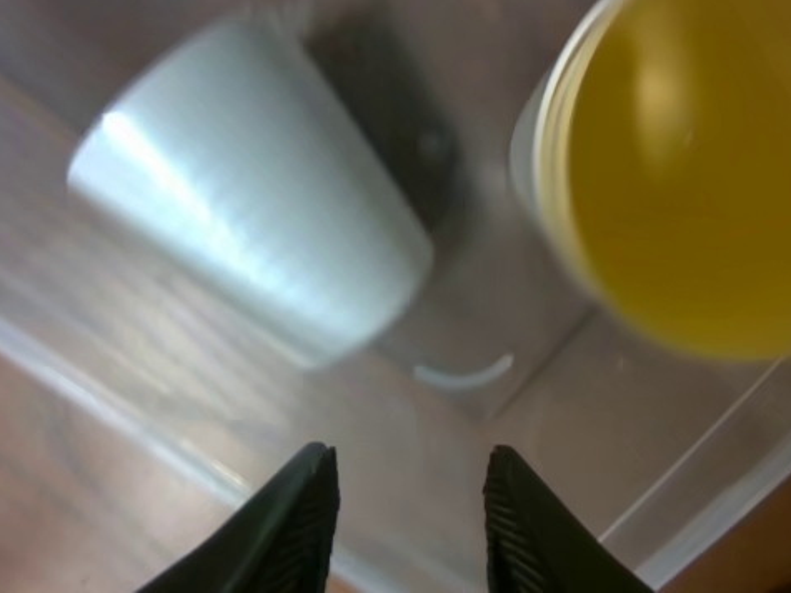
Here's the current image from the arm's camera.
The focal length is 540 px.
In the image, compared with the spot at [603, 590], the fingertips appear higher.
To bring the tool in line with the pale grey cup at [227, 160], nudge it left.
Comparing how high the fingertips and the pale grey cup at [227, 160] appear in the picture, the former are lower.
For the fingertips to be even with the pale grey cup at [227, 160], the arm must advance 6.1 centimetres.
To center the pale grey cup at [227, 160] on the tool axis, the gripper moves 4.4 centimetres left and 4.5 centimetres up.
